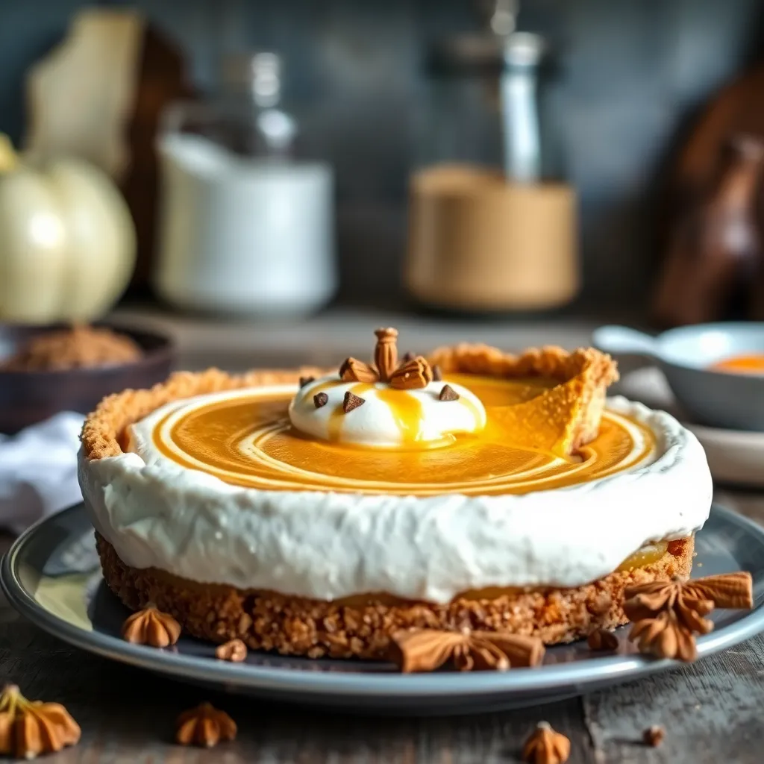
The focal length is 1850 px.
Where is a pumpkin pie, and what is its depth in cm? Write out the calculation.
Pixel: (391, 499)
Edges: (89, 503), (707, 489)
Size in pixels = sqrt((707 - 89)**2 + (503 - 489)**2) = 618 px
Actual size ~ 22.2 cm
Distance = focal length * actual size / size in pixels = 1850 * 22.2 / 618 = 66.5 cm
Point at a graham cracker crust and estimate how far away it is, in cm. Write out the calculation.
Pixel: (375, 615)
Edges: (127, 606), (687, 574)
Size in pixels = sqrt((687 - 127)**2 + (606 - 574)**2) = 561 px
Actual size ~ 19.5 cm
Distance = focal length * actual size / size in pixels = 1850 * 19.5 / 561 = 64.3 cm
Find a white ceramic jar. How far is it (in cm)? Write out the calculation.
Pixel: (244, 230)
Edges: (163, 179), (334, 289)
Size in pixels = sqrt((334 - 163)**2 + (289 - 179)**2) = 203 px
Actual size ~ 14.7 cm
Distance = focal length * actual size / size in pixels = 1850 * 14.7 / 203 = 134.0 cm
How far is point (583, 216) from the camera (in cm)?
143.7
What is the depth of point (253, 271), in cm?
133.3
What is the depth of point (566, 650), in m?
0.65
